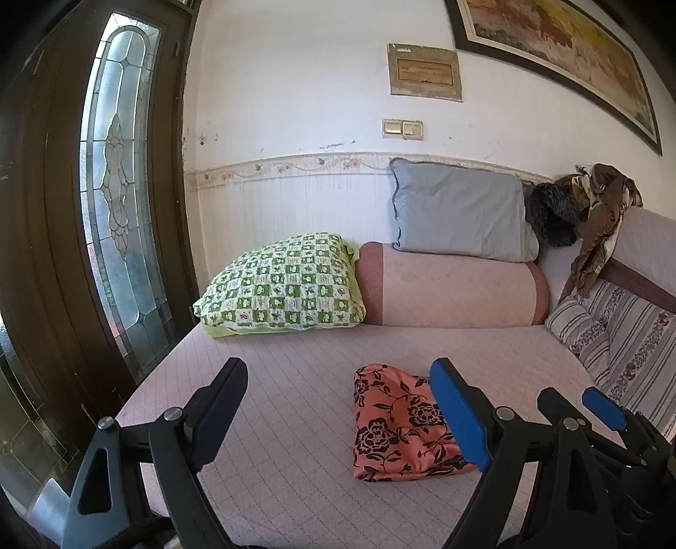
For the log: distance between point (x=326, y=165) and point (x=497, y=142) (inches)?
32 inches.
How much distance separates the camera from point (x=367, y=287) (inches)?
36 inches.
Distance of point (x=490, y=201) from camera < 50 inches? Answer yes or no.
Yes.
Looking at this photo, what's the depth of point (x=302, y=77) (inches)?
35 inches.
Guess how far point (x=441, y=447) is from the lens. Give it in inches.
14 inches.
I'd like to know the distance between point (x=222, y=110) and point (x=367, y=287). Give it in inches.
45 inches.
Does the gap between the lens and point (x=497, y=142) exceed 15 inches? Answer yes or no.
Yes.
